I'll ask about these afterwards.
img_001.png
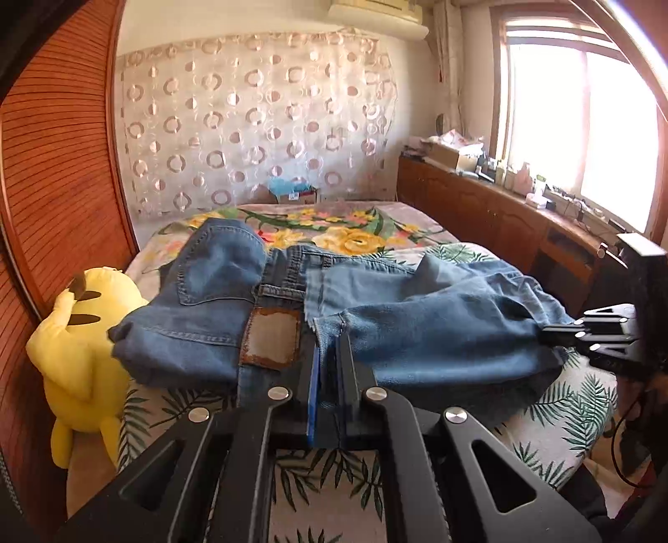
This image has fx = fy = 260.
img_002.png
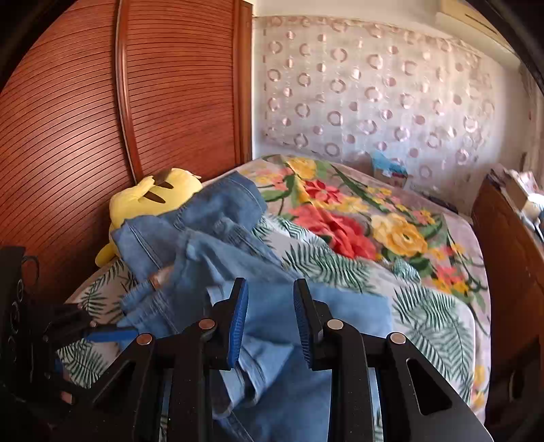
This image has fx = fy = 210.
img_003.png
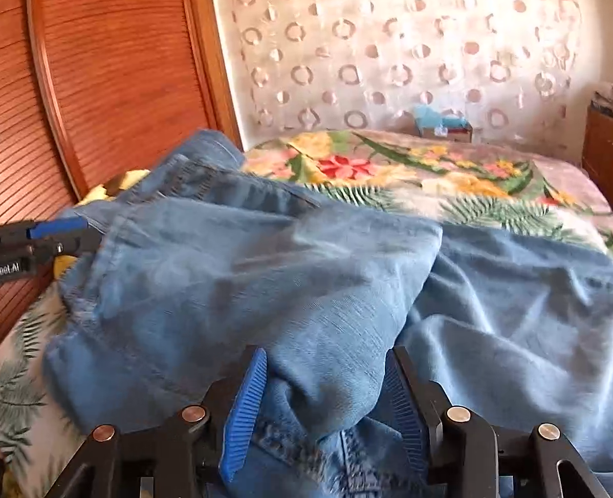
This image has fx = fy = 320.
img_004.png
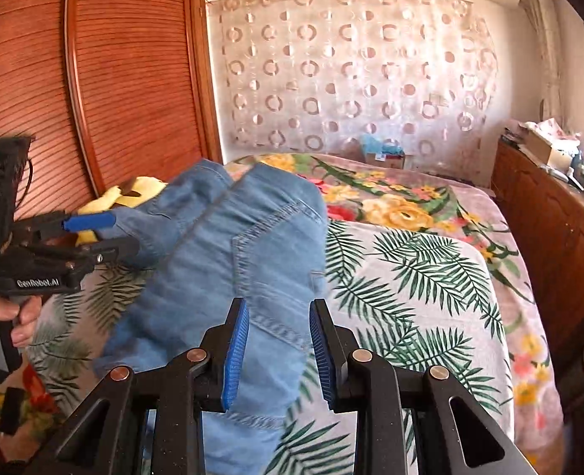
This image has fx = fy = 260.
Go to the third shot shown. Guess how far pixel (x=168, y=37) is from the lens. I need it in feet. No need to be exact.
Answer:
approximately 3 ft
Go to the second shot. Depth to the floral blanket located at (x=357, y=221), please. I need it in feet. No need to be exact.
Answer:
approximately 3 ft
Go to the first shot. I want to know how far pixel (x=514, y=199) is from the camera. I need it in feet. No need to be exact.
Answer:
approximately 4 ft
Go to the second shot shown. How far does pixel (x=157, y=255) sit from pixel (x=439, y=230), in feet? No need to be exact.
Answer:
approximately 4 ft
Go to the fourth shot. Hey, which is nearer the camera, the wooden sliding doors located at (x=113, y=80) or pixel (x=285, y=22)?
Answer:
the wooden sliding doors located at (x=113, y=80)
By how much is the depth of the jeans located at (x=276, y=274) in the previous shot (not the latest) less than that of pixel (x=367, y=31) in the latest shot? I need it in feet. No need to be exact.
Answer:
4 ft
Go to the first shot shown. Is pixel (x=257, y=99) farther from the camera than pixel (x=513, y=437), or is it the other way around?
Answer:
pixel (x=257, y=99)
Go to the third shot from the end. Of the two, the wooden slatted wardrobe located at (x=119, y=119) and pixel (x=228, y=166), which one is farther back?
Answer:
pixel (x=228, y=166)
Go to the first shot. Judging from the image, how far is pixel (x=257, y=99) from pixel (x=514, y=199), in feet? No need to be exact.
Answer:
approximately 6 ft
